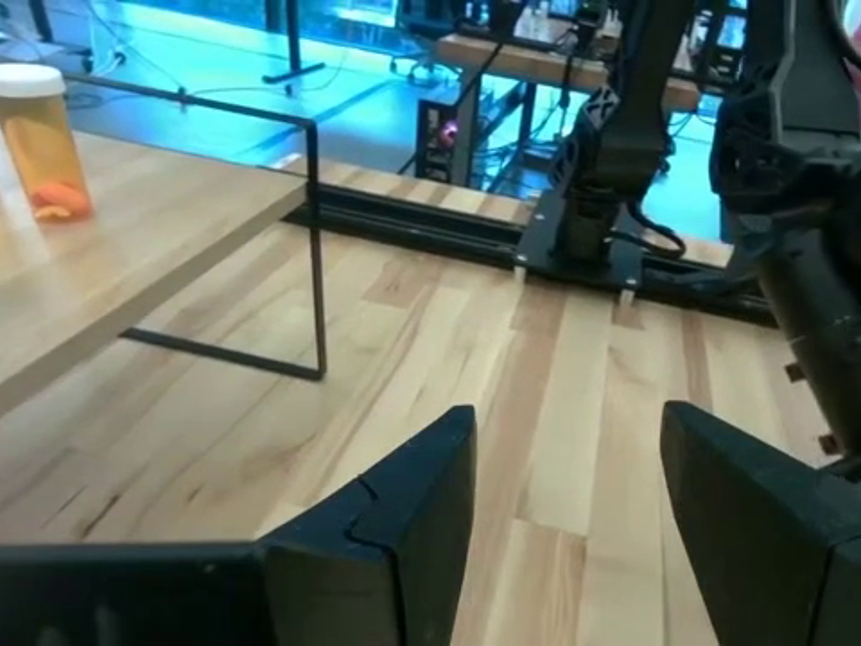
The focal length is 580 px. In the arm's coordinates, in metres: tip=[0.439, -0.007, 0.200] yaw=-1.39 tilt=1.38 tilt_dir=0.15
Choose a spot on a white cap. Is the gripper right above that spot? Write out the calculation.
White cap: pixel (9, 79)
Spot straight below the gripper: below the image
Gap right in the image ~ -0.211 m
Gap up in the image ~ 0.156 m
Image right, in the arm's axes = (cos(yaw), sin(yaw)) = (cos(-1.39), sin(-1.39)) = (0.180, -0.984)
Image up, in the arm's axes = (-sin(yaw), cos(yaw)) = (0.984, 0.180)
Move = gap right * image right + gap up * image up = -0.211 * (0.180, -0.984) + 0.156 * (0.984, 0.180) = (0.116, 0.236) m
New position = tip + move = (0.439, -0.007) + (0.116, 0.236) = (0.555, 0.229) m
Distance to move = sqrt(0.116**2 + 0.236**2) = 0.263 m
Lined up (within 0.02 m)? 0.263 >= 0.02, so no
